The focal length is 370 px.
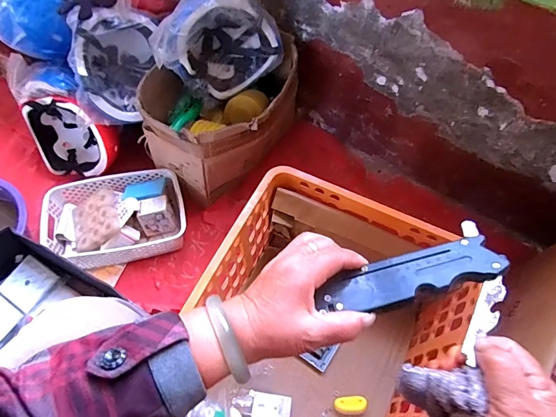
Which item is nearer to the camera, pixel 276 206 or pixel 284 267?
pixel 284 267

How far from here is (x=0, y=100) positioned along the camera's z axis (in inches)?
42.33

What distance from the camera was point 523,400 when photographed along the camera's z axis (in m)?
0.24

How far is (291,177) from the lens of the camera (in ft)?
2.18

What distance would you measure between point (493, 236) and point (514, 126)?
334mm

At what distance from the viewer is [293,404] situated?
0.73 metres

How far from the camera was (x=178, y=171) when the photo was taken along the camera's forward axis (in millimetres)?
871

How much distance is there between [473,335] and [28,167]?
3.655 feet

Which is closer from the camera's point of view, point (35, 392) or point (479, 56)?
point (35, 392)

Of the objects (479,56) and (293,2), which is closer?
(479,56)

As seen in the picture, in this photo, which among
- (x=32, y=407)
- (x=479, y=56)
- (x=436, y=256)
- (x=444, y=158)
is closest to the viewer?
(x=32, y=407)

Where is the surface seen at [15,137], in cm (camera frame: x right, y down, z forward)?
(-73.6, -19.9, 104.8)

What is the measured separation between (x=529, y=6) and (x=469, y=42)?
103 mm

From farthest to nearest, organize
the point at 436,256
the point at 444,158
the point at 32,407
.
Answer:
the point at 444,158 > the point at 436,256 > the point at 32,407

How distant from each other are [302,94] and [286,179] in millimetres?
437

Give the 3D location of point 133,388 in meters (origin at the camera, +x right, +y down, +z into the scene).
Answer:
(-0.102, 0.128, 0.264)

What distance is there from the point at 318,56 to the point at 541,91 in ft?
1.51

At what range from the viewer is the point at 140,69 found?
0.89 m

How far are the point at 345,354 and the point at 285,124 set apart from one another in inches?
22.26

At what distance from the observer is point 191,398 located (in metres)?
0.28

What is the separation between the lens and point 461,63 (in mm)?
709

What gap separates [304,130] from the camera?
106.1 centimetres

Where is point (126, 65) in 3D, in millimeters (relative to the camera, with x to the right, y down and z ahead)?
(-357, -339, 881)
